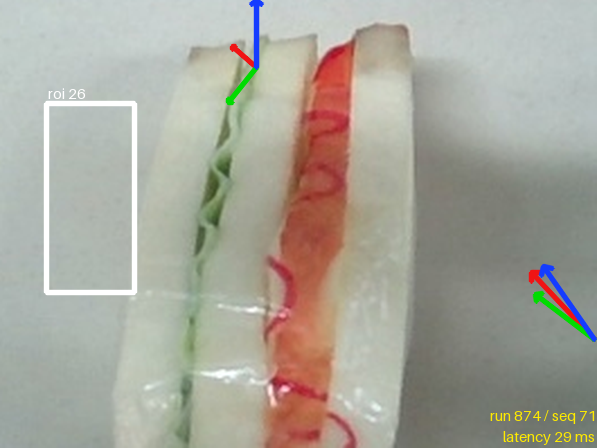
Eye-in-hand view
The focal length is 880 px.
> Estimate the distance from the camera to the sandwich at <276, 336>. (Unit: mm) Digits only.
140
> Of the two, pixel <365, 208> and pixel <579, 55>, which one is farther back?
pixel <579, 55>
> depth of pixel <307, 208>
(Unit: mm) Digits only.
151
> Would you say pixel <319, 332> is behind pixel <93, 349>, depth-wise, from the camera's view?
nope
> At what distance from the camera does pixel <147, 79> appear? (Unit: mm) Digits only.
221
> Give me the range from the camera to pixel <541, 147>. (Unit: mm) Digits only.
218
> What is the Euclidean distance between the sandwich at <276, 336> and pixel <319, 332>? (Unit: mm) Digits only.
7
